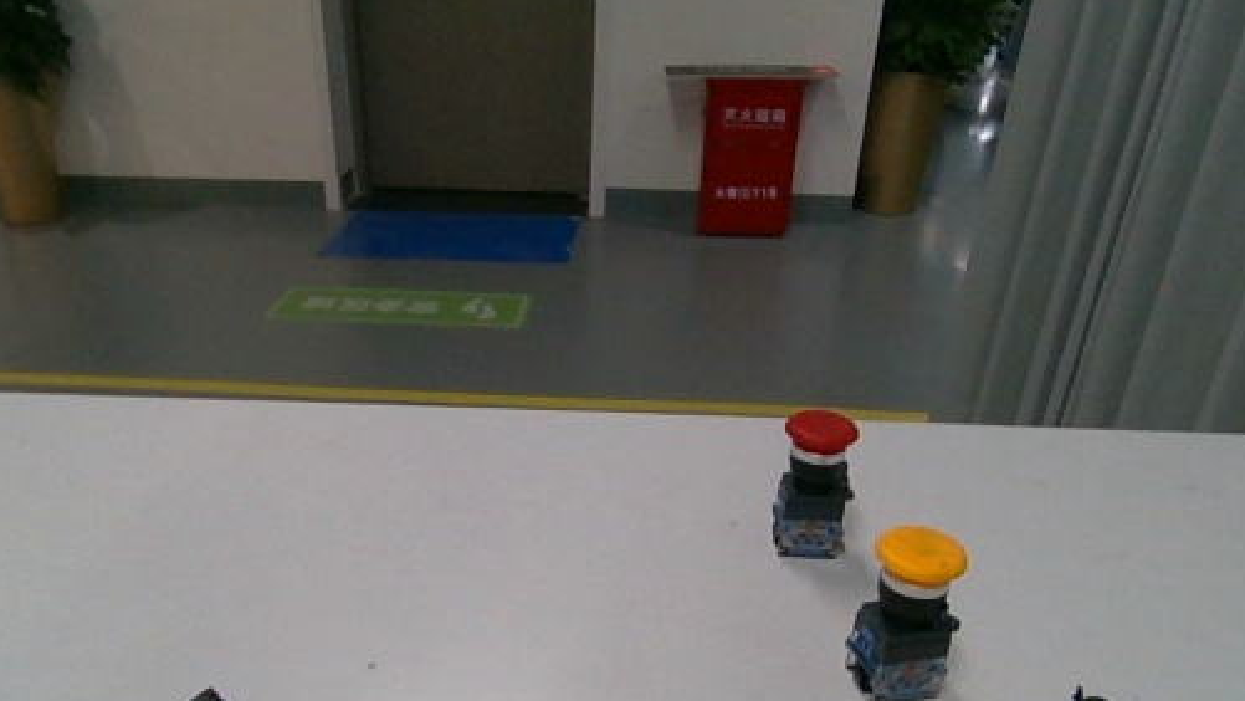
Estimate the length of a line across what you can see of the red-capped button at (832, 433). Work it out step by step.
Real span ~ 3.7 cm
Endpoints: (788, 433), (858, 433)
Span in the image = 858 - 788 = 70 px
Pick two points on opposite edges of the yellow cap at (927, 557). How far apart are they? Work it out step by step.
Real span ~ 3.6 cm
Endpoints: (877, 541), (964, 570)
Span in the image = sqrt((964 - 877)**2 + (570 - 541)**2) = 92 px
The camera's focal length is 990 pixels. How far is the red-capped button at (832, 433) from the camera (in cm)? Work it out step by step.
Distance = focal length * real span / span in the image = 990 * 3.7 / 70 = 52.3 cm
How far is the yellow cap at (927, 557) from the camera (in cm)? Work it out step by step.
Distance = focal length * real span / span in the image = 990 * 3.6 / 92 = 38.7 cm
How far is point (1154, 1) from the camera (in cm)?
107.5
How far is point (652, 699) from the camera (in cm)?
44.4
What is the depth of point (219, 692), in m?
0.45
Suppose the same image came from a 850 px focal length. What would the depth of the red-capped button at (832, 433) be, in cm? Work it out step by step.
Distance = focal length * real span / span in the image = 850 * 3.7 / 70 = 44.9 cm
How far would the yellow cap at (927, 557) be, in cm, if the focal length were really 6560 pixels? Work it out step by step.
Distance = focal length * real span / span in the image = 6560 * 3.6 / 92 = 256.7 cm
